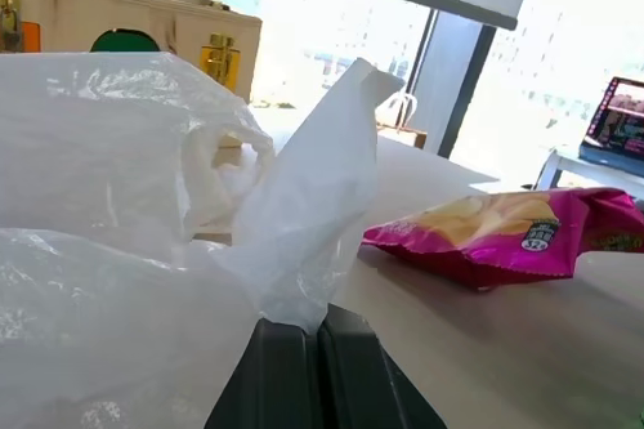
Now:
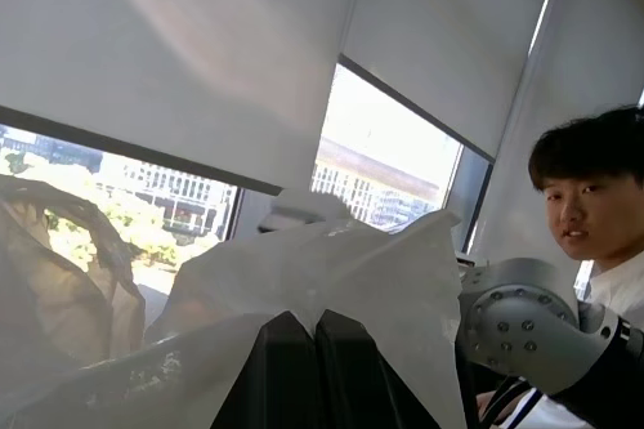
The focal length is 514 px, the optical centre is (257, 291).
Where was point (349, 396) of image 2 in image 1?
on the gripper
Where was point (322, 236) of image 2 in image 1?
moved
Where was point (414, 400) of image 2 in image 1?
on the gripper
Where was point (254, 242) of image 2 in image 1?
moved
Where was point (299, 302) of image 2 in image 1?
moved
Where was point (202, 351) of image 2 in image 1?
moved
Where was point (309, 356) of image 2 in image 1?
on the gripper
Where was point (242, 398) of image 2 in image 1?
on the gripper
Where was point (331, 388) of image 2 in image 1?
on the gripper
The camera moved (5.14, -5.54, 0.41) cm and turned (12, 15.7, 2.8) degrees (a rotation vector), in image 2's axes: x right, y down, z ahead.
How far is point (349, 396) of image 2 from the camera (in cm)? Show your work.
In image 1: it moves with the camera, so can't triangulate
Depth by eye ≈ 7.0 cm
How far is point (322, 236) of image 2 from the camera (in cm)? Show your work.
In image 1: it moved, so can't triangulate
Depth by eye ≈ 12.7 cm
